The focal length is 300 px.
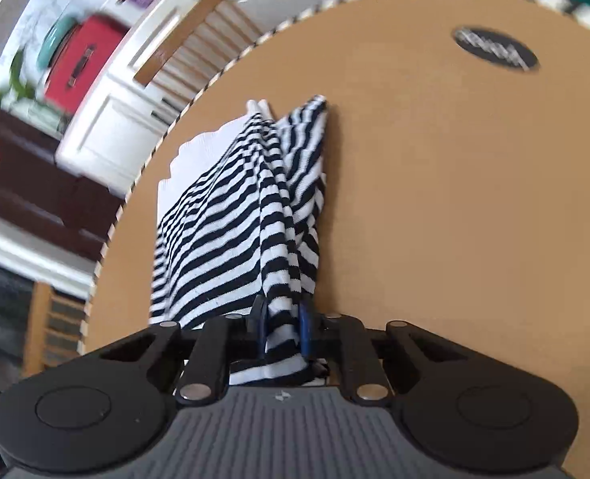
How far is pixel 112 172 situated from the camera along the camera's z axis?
3.684ft

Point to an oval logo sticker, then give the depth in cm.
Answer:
(496, 50), 15.1 cm

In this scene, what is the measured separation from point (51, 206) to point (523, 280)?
2225 mm

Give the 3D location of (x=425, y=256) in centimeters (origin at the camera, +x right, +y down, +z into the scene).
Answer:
(6.8, 0.9, 14.7)

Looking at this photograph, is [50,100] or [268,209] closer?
[268,209]

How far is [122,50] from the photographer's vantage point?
2.659 ft

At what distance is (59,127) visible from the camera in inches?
39.06

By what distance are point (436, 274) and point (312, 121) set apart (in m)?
0.154

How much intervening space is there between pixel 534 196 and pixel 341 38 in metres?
0.275

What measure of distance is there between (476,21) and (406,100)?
0.381ft

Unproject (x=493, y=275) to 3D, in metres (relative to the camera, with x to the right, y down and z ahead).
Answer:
(0.095, 0.017, 0.119)

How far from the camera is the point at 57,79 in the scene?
776 millimetres

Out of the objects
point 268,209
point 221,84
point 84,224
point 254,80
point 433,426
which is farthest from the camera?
point 84,224

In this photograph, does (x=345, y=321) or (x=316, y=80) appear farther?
(x=316, y=80)

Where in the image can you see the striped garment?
(222,245)

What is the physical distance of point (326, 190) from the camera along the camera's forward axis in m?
0.211

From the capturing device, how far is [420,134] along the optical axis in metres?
0.175

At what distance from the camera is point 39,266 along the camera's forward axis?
152.7 centimetres

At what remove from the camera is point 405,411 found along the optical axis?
50mm
